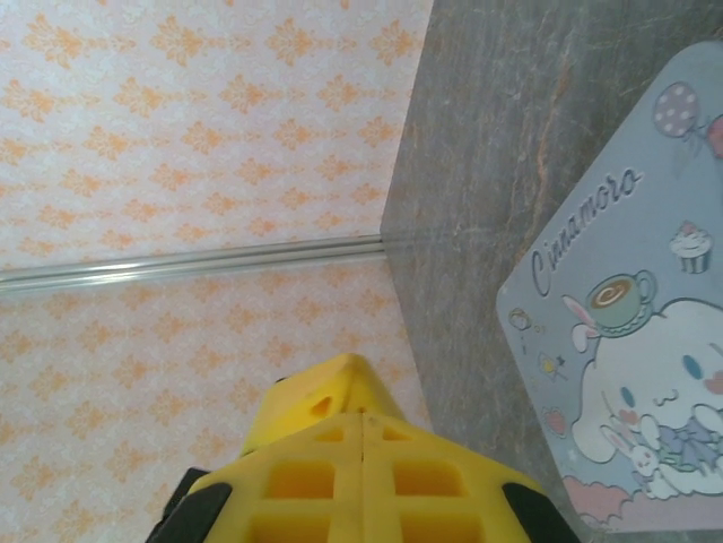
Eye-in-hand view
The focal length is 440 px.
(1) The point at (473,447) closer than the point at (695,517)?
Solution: nope
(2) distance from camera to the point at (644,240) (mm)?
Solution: 156 mm
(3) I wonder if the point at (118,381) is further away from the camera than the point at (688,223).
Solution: yep
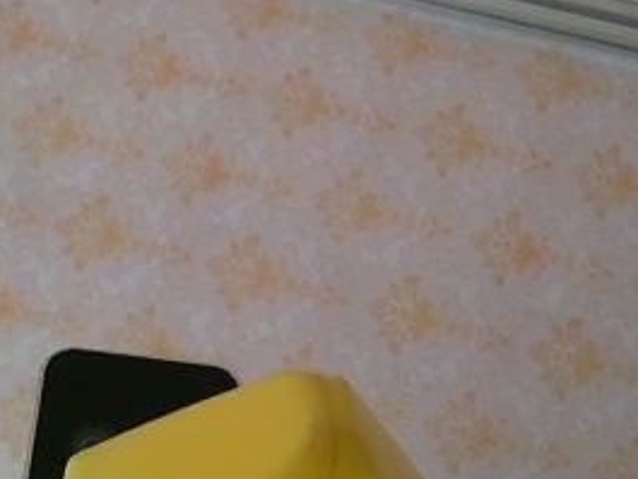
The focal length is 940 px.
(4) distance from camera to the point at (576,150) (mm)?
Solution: 714 mm
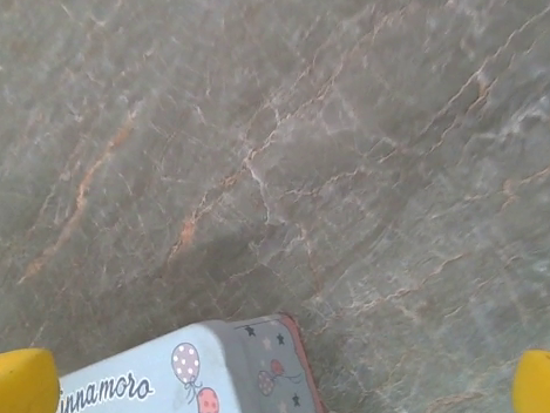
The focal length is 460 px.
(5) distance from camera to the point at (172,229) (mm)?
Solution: 311 mm
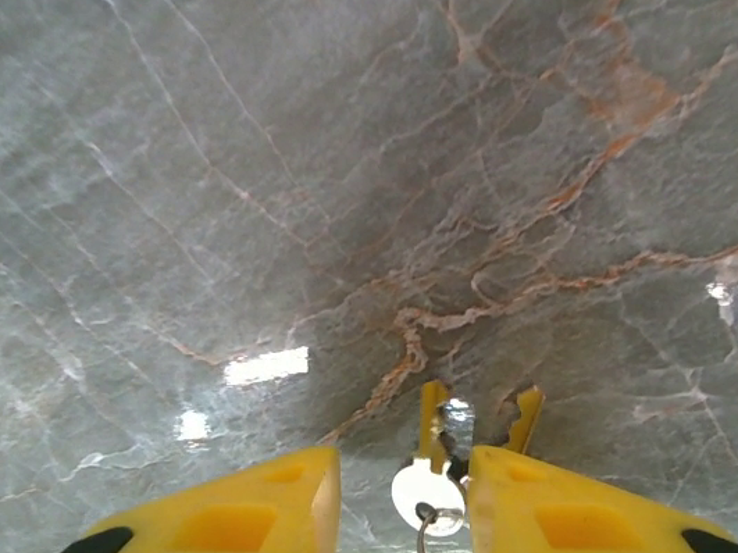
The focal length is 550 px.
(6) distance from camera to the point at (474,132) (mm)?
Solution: 76 mm
